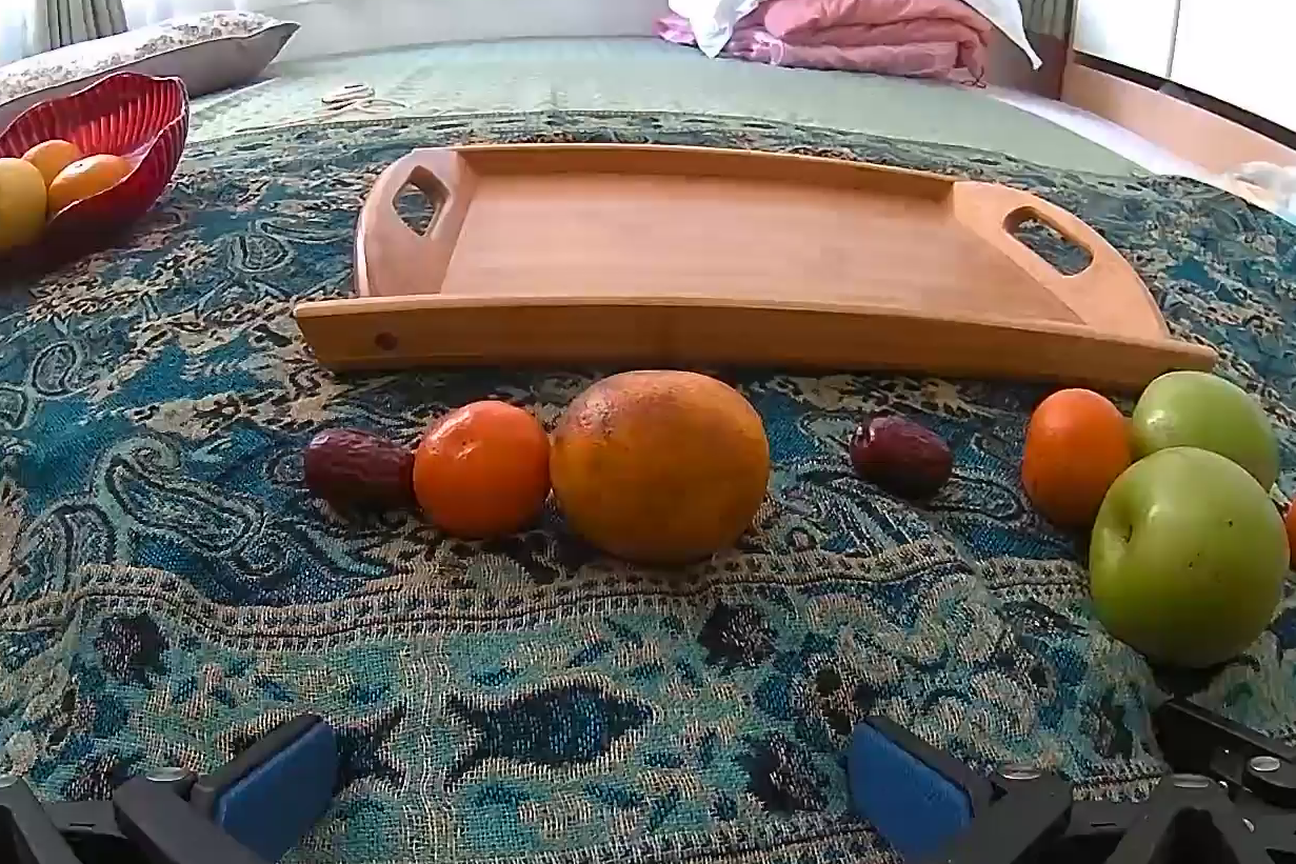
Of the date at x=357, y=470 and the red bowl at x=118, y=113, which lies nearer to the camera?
the date
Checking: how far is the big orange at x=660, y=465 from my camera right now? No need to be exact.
17 cm
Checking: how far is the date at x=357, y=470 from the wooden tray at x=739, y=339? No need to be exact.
14 cm
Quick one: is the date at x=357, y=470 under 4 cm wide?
yes
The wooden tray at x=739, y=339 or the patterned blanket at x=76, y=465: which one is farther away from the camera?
the wooden tray
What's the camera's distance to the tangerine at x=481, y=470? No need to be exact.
19 cm
